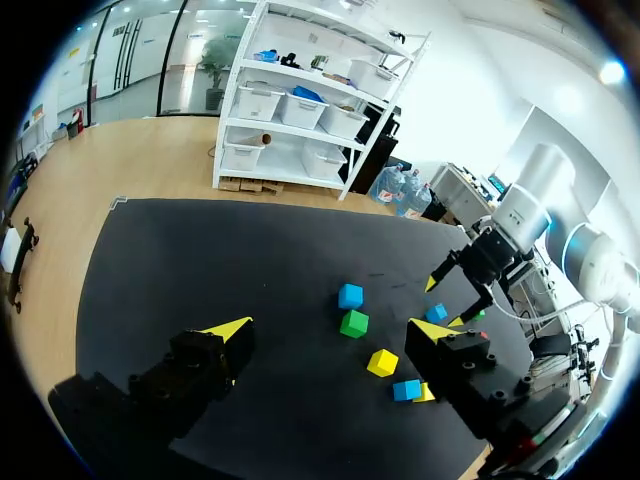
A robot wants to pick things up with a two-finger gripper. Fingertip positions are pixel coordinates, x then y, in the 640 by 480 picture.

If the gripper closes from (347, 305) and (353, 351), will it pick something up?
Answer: No

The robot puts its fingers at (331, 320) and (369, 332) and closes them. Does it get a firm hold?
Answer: Yes

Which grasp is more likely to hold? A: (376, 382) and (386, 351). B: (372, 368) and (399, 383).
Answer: A

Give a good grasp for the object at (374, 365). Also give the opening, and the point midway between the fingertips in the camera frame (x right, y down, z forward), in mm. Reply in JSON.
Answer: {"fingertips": [[360, 357], [396, 372]], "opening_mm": 69, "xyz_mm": [75, 182, 273]}

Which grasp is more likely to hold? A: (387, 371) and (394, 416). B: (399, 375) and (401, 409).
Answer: B

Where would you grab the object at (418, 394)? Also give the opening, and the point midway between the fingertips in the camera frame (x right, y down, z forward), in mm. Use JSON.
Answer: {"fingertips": [[399, 376], [404, 407]], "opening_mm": 55, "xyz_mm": [111, 226, 251]}

